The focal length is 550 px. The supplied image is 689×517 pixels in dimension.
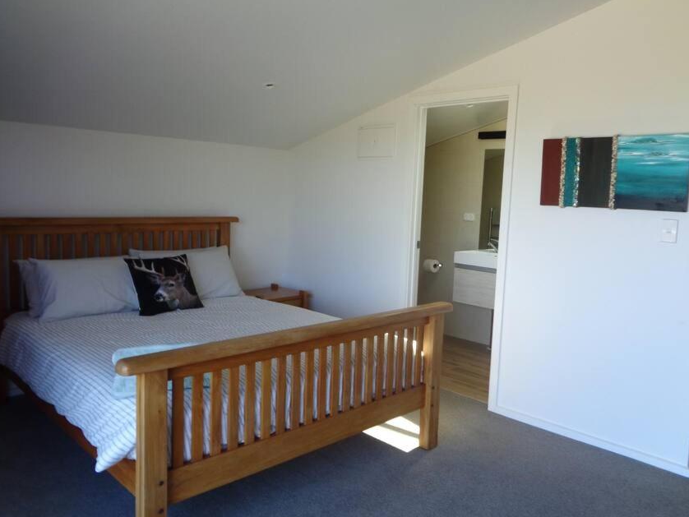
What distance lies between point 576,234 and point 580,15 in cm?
117

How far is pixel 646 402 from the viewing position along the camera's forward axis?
110 inches

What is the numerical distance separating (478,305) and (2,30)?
372cm

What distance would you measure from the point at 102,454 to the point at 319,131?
298 cm

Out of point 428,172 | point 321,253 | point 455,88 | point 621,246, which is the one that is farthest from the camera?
point 428,172

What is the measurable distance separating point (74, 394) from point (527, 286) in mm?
2398

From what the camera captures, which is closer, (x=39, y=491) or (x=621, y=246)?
(x=39, y=491)

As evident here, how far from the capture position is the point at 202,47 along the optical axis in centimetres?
273

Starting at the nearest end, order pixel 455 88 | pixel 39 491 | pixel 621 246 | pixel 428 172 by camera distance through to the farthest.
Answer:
1. pixel 39 491
2. pixel 621 246
3. pixel 455 88
4. pixel 428 172

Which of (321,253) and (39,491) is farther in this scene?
(321,253)

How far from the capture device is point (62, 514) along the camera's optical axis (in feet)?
7.32

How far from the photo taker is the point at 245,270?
4.54 m

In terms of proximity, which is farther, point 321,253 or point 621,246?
point 321,253

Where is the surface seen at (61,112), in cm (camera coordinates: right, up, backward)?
(-163, 84, -319)

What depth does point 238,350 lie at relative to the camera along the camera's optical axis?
6.51ft

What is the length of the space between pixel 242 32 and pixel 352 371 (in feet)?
5.54

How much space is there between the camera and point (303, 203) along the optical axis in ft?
15.2

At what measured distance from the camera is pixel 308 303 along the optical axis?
4.55 m

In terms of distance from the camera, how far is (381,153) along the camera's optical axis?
4003mm

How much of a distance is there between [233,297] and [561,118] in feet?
7.72

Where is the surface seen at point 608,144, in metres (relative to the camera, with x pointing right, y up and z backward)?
(1.37, 0.59, -2.83)

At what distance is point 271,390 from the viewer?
221cm

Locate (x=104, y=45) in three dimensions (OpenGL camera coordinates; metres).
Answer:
(-1.12, 0.99, -2.57)
